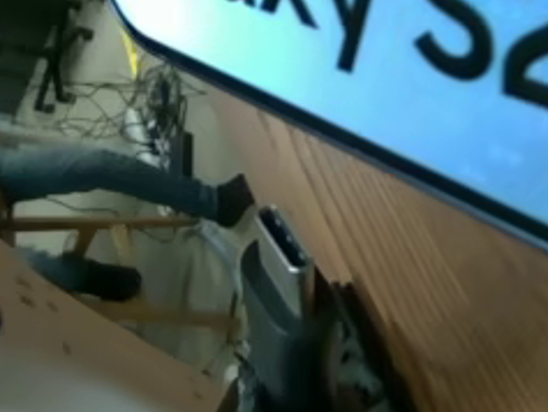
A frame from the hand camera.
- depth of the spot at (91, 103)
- about 3.51 metres
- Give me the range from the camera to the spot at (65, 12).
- about 3.83 metres
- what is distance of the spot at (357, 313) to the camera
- about 0.58 metres
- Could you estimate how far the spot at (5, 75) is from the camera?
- about 3.82 metres
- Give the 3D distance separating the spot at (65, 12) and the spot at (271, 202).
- about 3.46 metres
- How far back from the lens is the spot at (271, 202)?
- about 0.70 metres
